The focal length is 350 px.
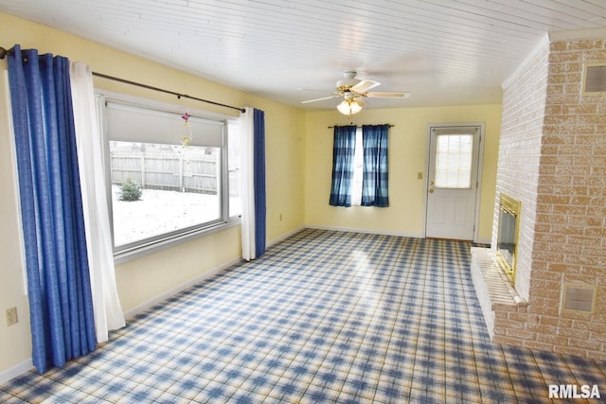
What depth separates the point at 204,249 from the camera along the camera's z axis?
418 centimetres

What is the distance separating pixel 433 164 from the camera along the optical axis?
610 cm

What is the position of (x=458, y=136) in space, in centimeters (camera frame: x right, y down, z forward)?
(264, -111, 591)

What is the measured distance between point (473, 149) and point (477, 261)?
2663 mm

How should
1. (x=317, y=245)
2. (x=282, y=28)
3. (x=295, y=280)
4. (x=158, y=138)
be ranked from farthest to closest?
1. (x=317, y=245)
2. (x=295, y=280)
3. (x=158, y=138)
4. (x=282, y=28)

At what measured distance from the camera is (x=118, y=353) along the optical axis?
2.59m

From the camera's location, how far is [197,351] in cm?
263

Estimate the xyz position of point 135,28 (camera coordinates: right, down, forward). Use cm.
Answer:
(-116, -120, 243)

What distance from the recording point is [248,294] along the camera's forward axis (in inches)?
146

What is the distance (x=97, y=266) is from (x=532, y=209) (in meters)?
3.33

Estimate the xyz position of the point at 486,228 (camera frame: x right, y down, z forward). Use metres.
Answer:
(3.10, 0.45, 5.92)

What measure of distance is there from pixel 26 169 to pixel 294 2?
6.30ft

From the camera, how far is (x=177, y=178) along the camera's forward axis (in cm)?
387

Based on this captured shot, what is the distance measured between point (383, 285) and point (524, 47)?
264 cm

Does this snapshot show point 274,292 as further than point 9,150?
Yes

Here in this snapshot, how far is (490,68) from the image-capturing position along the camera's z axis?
3402 millimetres

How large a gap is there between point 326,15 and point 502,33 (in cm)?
128

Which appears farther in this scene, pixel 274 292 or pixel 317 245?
pixel 317 245

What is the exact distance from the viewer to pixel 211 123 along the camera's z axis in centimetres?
418

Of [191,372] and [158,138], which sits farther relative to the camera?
[158,138]

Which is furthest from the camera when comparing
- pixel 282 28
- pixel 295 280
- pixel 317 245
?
pixel 317 245

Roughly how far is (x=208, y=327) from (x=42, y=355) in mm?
1145

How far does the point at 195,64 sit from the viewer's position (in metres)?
3.36
